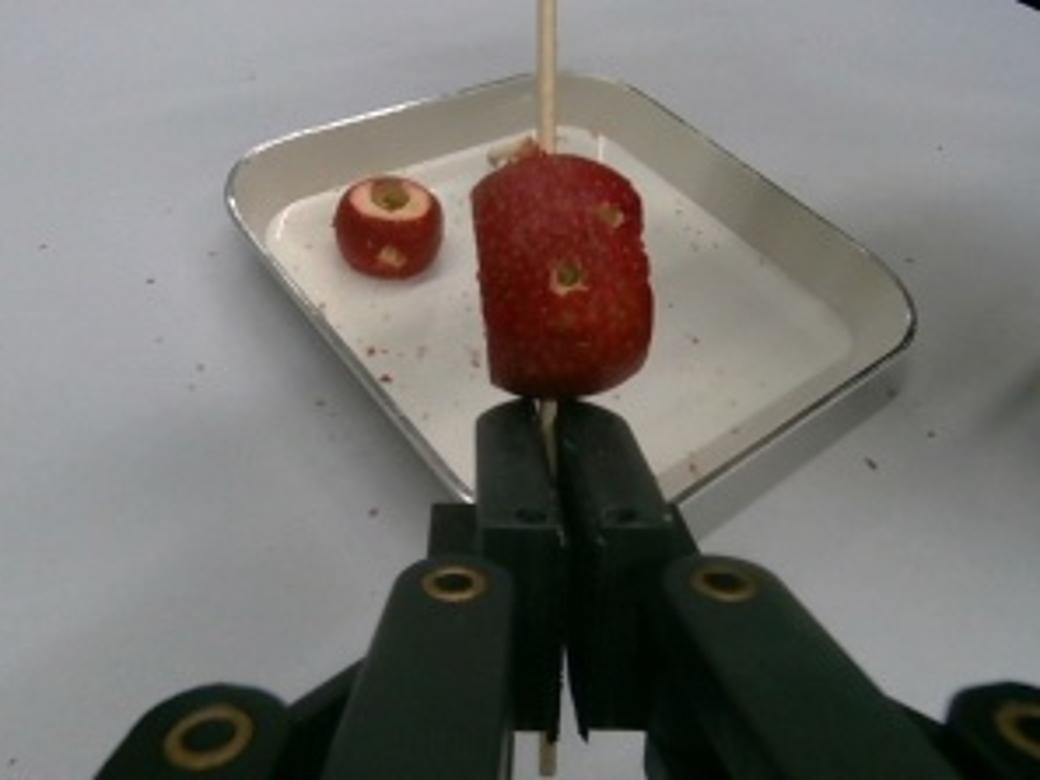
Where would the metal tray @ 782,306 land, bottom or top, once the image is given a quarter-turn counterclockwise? top
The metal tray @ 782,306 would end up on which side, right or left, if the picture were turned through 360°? right
